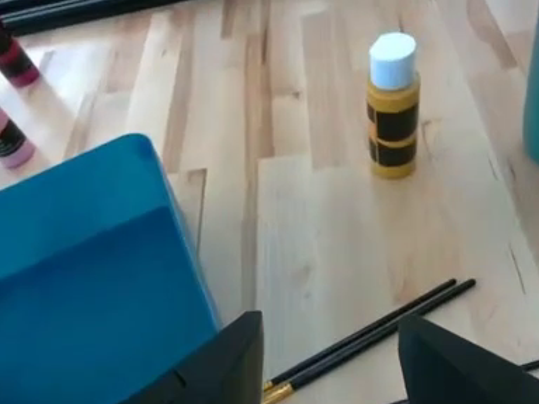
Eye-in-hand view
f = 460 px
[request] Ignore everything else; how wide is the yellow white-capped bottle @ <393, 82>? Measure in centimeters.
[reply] Approximately 3.0 cm
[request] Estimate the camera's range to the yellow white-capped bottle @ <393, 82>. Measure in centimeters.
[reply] Approximately 26.8 cm
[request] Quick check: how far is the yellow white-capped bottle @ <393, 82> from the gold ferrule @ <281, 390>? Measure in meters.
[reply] Approximately 0.193 m
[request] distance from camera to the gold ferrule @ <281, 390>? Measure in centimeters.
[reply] Approximately 26.5 cm
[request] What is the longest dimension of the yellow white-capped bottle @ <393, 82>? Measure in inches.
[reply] Approximately 3.9 in
